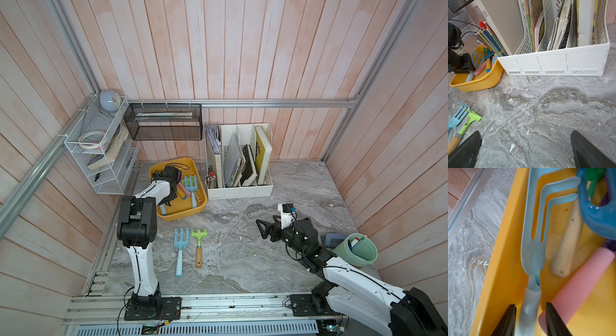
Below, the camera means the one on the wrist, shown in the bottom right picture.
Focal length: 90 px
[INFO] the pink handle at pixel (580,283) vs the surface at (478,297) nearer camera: The pink handle at pixel (580,283).
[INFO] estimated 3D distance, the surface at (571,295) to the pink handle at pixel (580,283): 1.5 centimeters.
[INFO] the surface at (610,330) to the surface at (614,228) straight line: 10.1 centimeters.
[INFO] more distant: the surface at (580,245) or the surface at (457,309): The surface at (457,309).
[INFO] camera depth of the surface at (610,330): 10.1 centimeters.
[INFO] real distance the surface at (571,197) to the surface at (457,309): 22.4 centimeters.
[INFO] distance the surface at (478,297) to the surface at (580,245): 15.9 centimeters.
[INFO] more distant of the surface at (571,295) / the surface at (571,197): The surface at (571,197).
